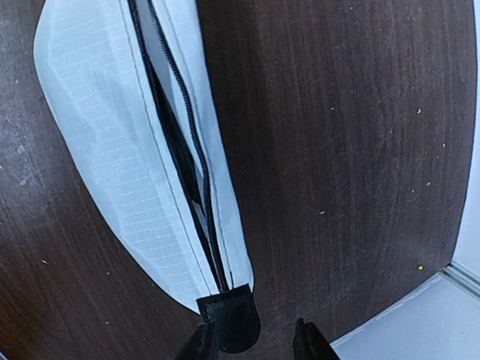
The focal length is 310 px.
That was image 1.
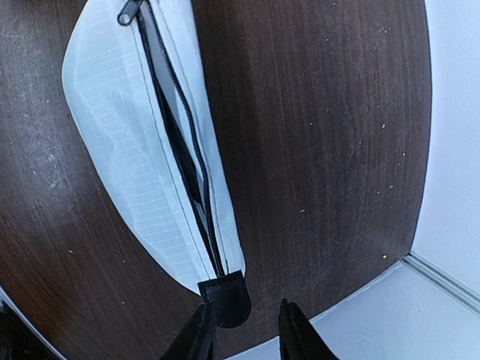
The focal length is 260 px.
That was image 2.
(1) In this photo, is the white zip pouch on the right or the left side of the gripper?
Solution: left
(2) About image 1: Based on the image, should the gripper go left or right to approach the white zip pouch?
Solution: left
